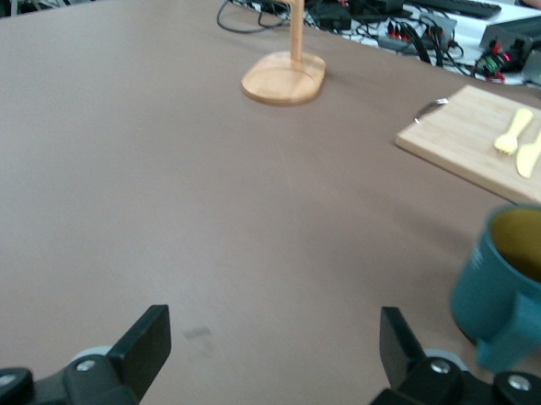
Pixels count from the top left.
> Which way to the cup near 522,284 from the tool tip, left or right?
Right
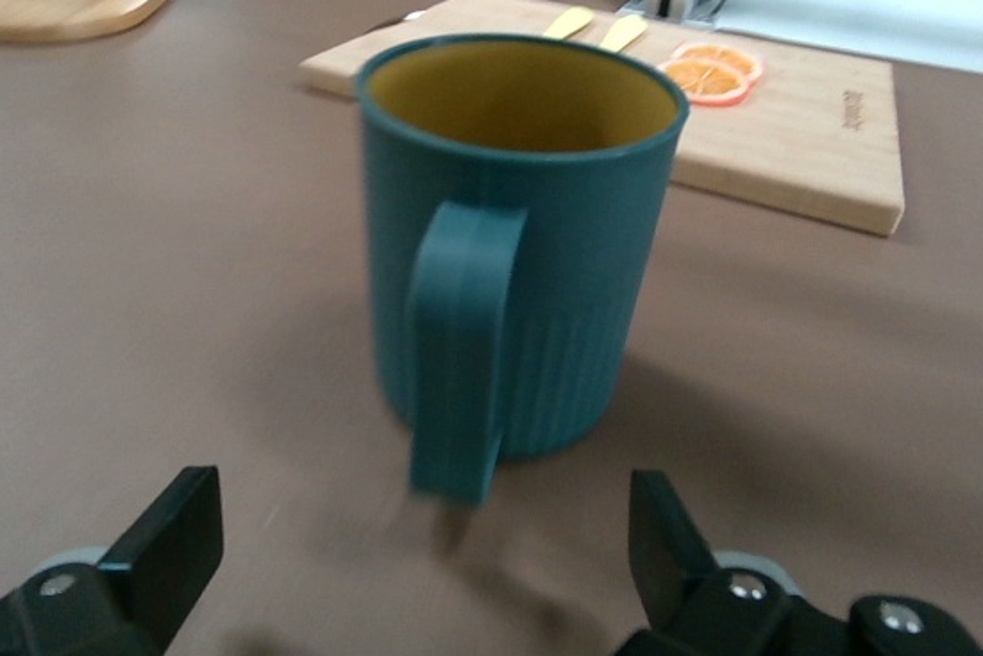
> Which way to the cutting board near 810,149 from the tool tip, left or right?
Right
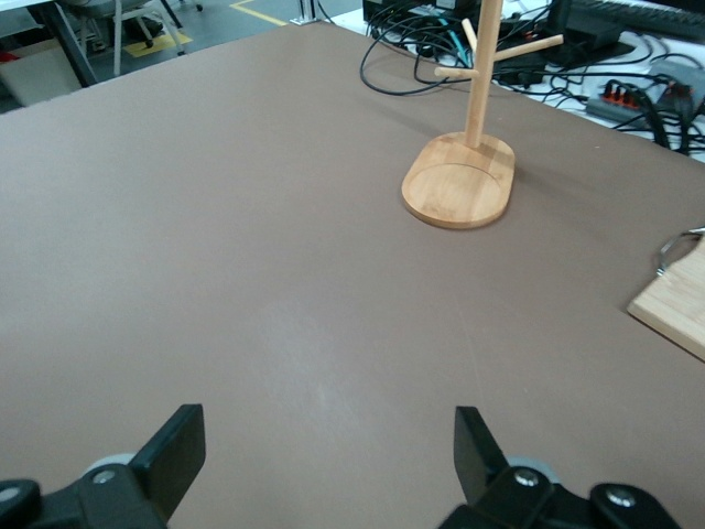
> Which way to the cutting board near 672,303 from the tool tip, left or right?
Right
